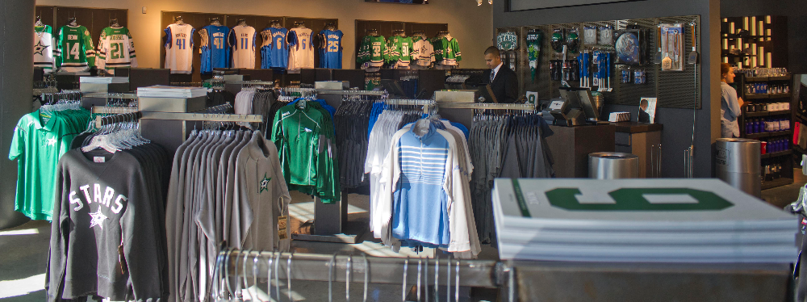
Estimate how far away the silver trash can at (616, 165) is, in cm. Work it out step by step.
Endpoints: (587, 165), (639, 165)
True span ≈ 31.3 cm
Span in the image = 639 - 587 = 52 px
Focal length ≈ 600 px
Depth = focal length · true span / span in the image = 600 · 31.3 / 52 = 361.2 cm
